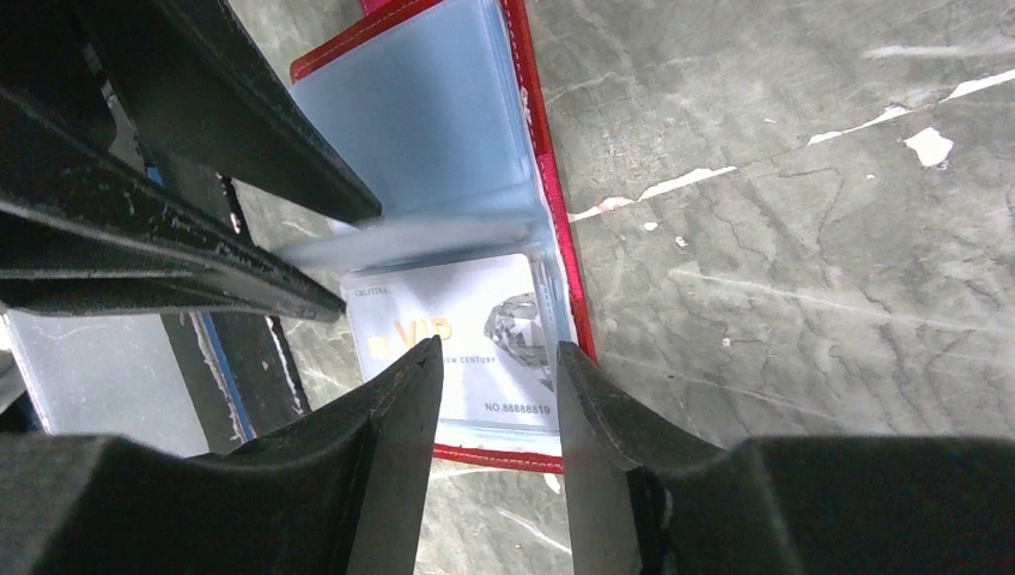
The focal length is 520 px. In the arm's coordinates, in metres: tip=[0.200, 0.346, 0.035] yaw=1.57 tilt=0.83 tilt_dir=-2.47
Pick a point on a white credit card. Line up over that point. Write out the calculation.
White credit card: pixel (479, 336)
Where the gripper would land: (519, 338)
Gap right in the picture ≈ -0.016 m
Gap up in the picture ≈ -0.002 m
Picture right, in the arm's axes = (cos(yaw), sin(yaw)) = (cos(1.57), sin(1.57)) = (0.001, 1.000)
Picture up, in the arm's axes = (-sin(yaw), cos(yaw)) = (-1.000, 0.001)
Move = gap right * picture right + gap up * picture up = -0.016 * (0.001, 1.000) + (-0.002) * (-1.000, 0.001) = (0.002, -0.016) m
Goal = tip + move = (0.200, 0.346) + (0.002, -0.016) = (0.202, 0.330) m
Length of the move = sqrt(0.002^2 + (-0.016)^2) = 0.016 m
Lined up before moving (within 0.02 m)? 0.016 < 0.02, so yes
